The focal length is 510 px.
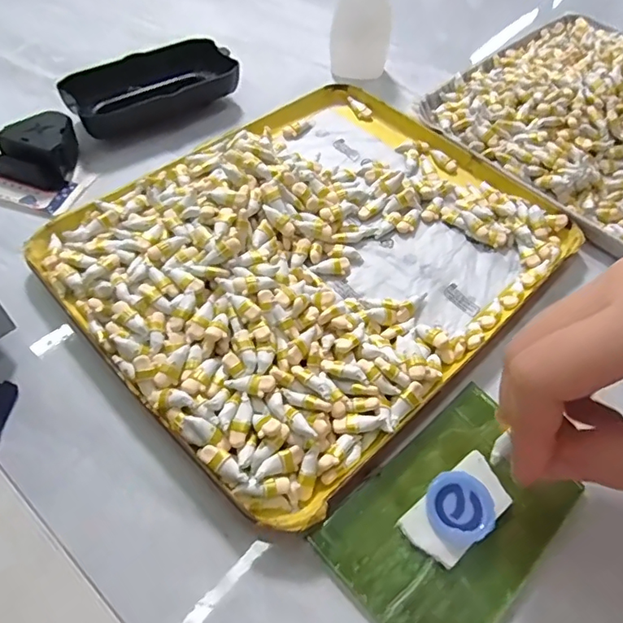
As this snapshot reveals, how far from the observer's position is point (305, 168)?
310mm

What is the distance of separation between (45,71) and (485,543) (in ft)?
1.33

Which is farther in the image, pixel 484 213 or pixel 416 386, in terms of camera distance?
pixel 484 213

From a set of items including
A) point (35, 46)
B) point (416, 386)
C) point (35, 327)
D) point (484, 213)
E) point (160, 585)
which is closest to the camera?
point (160, 585)

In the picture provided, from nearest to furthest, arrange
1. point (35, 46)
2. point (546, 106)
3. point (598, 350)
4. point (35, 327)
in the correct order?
point (598, 350)
point (35, 327)
point (546, 106)
point (35, 46)

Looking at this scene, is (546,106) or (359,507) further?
(546,106)

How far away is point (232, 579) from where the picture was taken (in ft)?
0.63

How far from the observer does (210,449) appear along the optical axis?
0.673 feet

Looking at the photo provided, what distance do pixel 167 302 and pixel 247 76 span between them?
0.22 metres

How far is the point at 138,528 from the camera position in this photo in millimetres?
202

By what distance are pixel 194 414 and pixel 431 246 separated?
16.1 cm

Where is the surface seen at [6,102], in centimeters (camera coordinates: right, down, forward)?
(-20.6, -14.1, 34.6)

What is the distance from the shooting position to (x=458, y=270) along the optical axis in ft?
0.93

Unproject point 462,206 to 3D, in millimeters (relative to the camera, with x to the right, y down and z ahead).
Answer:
(89, -62, 303)

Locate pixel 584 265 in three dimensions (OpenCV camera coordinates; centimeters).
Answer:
(15.8, -2.7, 29.6)

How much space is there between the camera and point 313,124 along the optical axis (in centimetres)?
34.9

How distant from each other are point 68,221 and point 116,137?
0.286 ft

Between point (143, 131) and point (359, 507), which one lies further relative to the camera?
point (143, 131)

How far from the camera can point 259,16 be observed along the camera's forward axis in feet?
1.44

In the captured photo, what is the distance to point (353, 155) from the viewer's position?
13.17 inches

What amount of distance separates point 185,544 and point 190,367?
7.2cm

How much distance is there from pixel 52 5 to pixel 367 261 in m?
0.36

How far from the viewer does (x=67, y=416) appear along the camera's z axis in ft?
0.74
